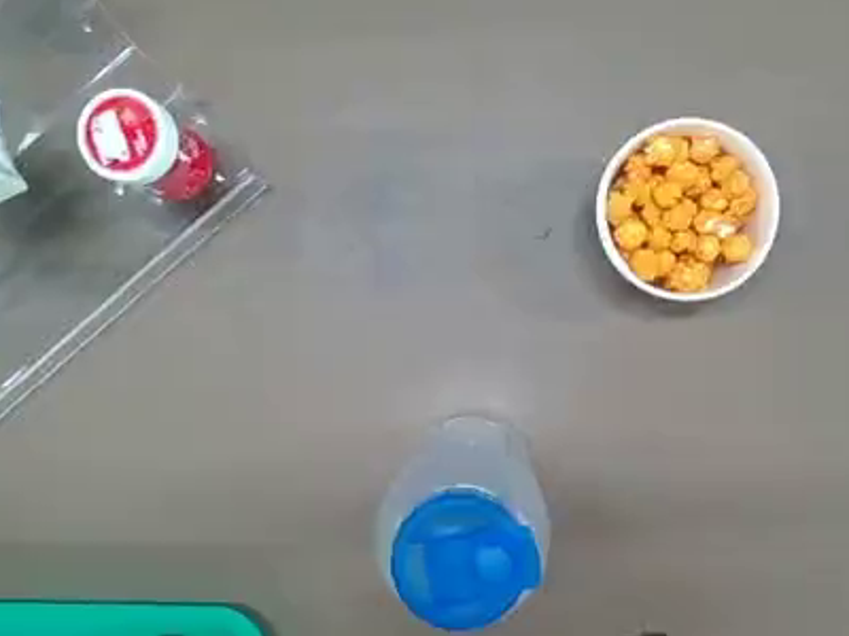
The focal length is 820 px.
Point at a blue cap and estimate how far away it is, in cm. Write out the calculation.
Location: (465, 560)
Edge pixels: (412, 611), (511, 512)
Size in the image = √((511 - 412)² + (611 - 512)²) = 140 px
Physical size ≈ 6.3 cm
Distance from the camera = focal length · physical size / size in the image = 820 · 6.3 / 140 = 36.9 cm
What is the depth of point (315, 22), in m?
0.585
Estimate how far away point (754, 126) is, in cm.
58.4
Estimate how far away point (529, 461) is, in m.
0.597
